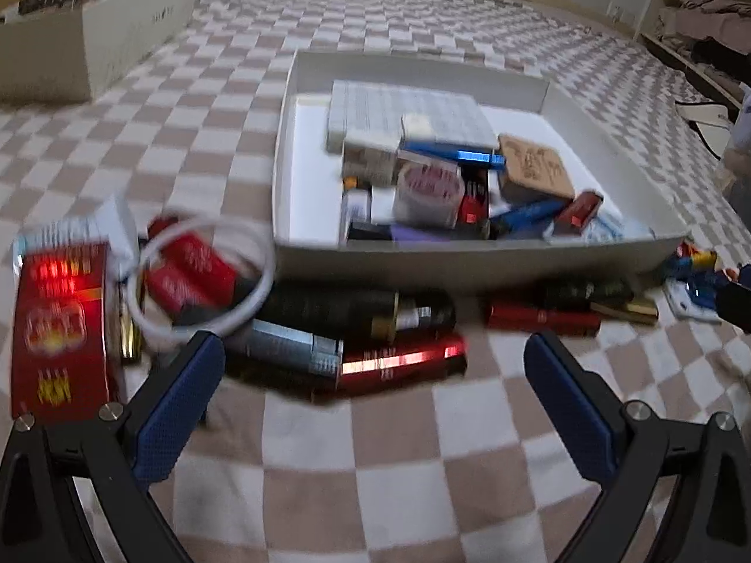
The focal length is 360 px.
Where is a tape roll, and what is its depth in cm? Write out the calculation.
Pixel: (428, 195)
Edge pixels: (396, 189), (460, 202)
Apparent span = √((460 - 396)² + (202 - 189)²) = 65 px
Physical span ≈ 4.1 cm
Depth = focal length × physical span / apparent span = 360 × 4.1 / 65 = 22.7 cm
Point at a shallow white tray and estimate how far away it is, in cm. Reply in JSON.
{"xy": [519, 105], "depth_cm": 40.8}
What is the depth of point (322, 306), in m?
0.164
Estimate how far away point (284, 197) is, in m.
0.222
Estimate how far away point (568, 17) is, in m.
1.033
